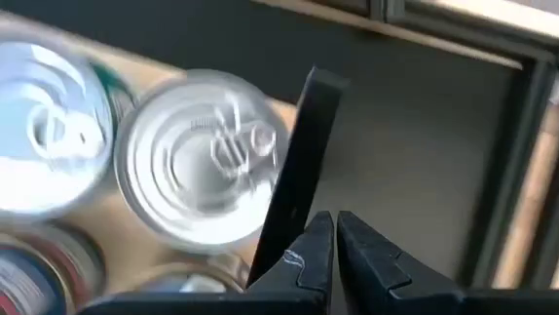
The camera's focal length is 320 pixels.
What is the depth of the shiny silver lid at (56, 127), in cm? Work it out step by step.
Real size ≈ 9.0 cm
Edges: (56, 48), (56, 215)
Size in pixels = 215 - 48 = 167 px
Distance from the camera = focal length * real size / size in pixels = 320 * 9.0 / 167 = 17.2 cm
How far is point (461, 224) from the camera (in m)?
0.279
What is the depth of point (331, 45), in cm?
26.0
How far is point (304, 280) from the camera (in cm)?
6.2
